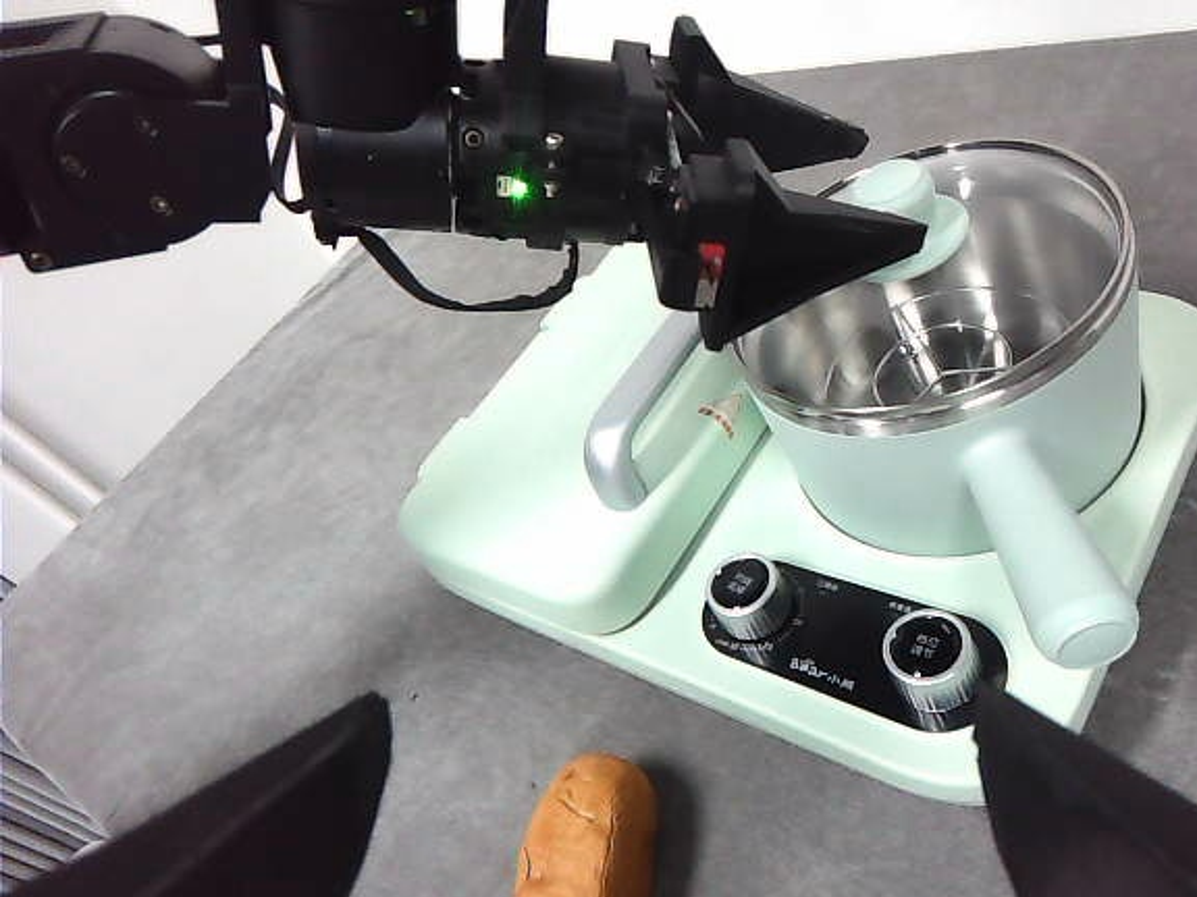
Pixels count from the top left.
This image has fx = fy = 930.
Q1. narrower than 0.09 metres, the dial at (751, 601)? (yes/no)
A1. Yes

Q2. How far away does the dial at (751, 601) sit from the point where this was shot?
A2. About 0.390 metres

